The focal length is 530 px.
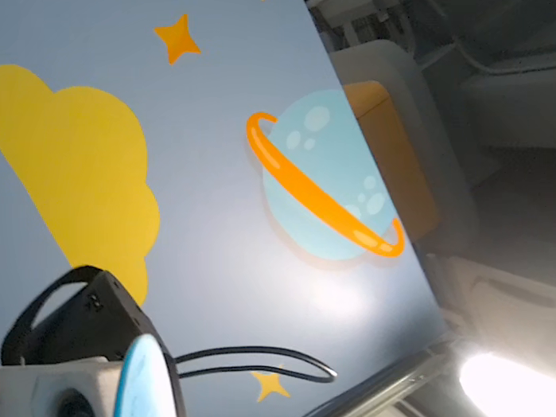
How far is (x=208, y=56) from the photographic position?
0.744 m

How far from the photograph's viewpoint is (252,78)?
2.535 feet

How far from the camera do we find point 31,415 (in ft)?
0.573

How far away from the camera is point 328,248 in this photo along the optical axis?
859mm

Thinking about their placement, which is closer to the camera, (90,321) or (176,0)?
(90,321)

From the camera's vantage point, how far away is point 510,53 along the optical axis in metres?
3.116

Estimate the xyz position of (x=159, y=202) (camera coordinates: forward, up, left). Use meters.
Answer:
(0.743, 0.007, 0.166)

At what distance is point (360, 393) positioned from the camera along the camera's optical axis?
896 mm

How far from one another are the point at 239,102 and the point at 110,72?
18.1cm

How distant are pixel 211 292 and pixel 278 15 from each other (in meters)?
0.359

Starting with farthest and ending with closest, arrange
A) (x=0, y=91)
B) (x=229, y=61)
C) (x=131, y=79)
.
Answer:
1. (x=229, y=61)
2. (x=131, y=79)
3. (x=0, y=91)

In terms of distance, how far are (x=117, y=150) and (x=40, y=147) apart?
10.3 centimetres

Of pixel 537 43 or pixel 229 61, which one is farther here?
pixel 537 43

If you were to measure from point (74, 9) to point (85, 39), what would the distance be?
3.5 cm

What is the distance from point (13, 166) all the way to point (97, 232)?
142mm

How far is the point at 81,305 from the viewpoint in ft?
0.853

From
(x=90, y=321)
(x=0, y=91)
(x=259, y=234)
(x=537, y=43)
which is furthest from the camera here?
(x=537, y=43)

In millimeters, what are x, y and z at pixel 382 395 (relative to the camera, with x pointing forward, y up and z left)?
(893, -274, -151)

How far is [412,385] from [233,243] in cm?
35.6

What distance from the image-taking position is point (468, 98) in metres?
3.051

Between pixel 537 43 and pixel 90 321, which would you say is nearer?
pixel 90 321

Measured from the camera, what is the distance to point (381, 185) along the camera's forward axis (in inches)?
34.53

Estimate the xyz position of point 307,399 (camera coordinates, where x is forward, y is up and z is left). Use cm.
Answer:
(88.4, -28.8, -4.2)
